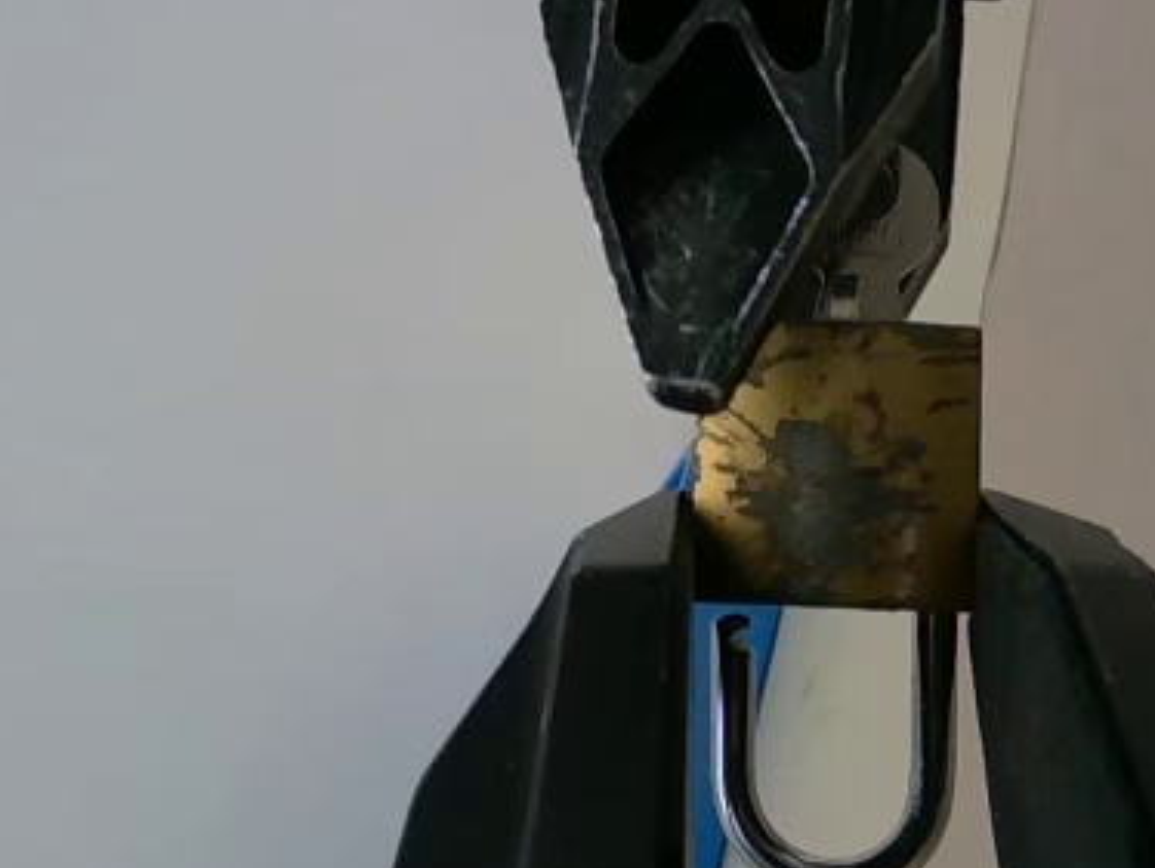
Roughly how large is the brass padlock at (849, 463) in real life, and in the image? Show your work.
Physical span ≈ 2.4 cm
Edge pixels: (697, 458), (981, 469)
Span in the image = √((981 − 697)² + (469 − 458)²) = 284 px
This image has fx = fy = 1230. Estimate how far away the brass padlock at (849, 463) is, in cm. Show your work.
Depth = focal length × physical span / span in the image = 1230 × 2.4 / 284 = 10.4 cm
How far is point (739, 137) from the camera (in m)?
0.079
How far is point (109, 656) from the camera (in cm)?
59.1
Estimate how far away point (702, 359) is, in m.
0.078
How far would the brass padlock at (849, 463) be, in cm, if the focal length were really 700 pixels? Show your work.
Depth = focal length × physical span / span in the image = 700 × 2.4 / 284 = 5.9 cm
